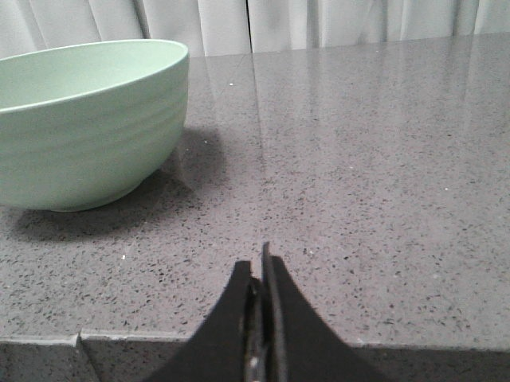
The side offset from the fingertips to the bowl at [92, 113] works out to 93 millimetres to the left.
Along where the gripper points, the separation between its tips and the bowl is 122 millimetres.
In the gripper's frame, the bowl sits relative to its pointing line, up or down, at 29 millimetres up.
